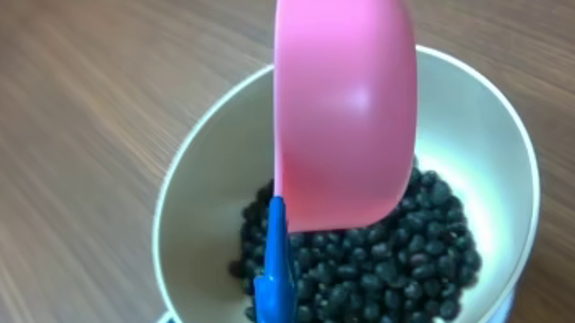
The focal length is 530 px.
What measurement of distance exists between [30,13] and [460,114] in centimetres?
54.0

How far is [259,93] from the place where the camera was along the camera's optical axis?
281 millimetres

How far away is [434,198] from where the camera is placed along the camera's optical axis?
261mm

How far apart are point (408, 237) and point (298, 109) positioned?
145mm

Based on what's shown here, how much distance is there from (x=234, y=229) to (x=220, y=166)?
0.119ft

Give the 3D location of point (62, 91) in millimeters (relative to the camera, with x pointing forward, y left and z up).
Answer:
(512, 216, 66)

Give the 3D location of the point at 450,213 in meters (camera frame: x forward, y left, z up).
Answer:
(0.258, -0.080, -0.026)

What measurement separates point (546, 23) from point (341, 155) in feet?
0.954

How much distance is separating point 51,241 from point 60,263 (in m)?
0.026

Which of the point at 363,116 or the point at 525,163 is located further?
the point at 525,163

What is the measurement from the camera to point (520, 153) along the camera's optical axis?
208 millimetres

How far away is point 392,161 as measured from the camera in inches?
5.16

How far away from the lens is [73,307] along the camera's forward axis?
1.224 feet

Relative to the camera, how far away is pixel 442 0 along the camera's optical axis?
39.9cm

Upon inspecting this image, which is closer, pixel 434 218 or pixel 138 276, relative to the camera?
pixel 434 218

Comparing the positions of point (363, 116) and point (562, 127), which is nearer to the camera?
point (363, 116)

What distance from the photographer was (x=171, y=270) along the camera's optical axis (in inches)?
9.47

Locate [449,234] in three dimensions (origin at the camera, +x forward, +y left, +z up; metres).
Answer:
(0.252, -0.078, -0.036)

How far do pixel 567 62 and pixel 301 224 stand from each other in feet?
0.888

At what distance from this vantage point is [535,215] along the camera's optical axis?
0.186 m

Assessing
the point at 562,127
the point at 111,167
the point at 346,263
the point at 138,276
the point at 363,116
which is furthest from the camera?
the point at 111,167

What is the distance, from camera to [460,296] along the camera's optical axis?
0.238 metres

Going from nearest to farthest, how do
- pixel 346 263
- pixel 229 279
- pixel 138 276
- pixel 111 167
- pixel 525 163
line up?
pixel 525 163
pixel 346 263
pixel 229 279
pixel 138 276
pixel 111 167
